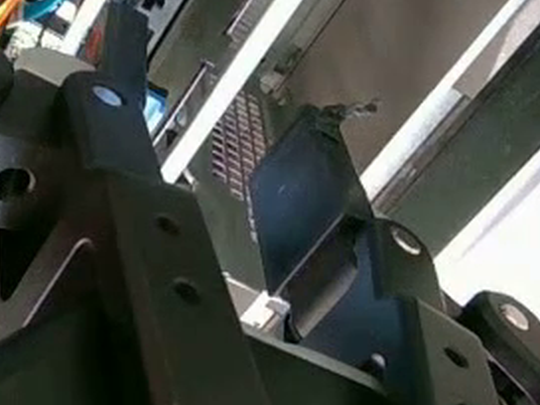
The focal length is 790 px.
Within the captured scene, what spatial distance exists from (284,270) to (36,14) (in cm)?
17.4

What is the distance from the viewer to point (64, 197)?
0.099m

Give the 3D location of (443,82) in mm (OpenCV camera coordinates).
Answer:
(39, -28, 186)

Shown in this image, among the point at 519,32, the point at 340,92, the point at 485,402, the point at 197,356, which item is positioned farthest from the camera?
the point at 340,92

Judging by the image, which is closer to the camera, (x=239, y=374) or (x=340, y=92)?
(x=239, y=374)

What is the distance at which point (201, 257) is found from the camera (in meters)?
0.088

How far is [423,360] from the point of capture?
0.317 feet

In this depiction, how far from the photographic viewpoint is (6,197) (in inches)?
4.27

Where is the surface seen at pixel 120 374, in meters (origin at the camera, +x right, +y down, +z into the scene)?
(-0.014, 0.016, 0.075)

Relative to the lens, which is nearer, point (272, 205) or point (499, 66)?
point (272, 205)

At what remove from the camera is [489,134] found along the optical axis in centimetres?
18.6

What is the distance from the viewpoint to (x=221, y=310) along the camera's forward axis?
0.270ft

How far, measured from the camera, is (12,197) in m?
0.109

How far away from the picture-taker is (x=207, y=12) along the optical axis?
185 mm

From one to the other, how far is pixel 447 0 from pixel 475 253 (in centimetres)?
20.9

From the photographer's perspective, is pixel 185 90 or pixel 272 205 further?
pixel 185 90

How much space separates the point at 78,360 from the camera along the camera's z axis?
0.076 meters

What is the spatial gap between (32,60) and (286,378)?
2.61 inches

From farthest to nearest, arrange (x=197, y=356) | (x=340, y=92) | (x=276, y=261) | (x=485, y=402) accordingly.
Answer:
(x=340, y=92), (x=276, y=261), (x=485, y=402), (x=197, y=356)

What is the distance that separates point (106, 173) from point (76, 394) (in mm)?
30

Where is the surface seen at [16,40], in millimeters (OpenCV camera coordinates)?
(-91, -58, 270)

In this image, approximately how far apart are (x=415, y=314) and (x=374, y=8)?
217mm
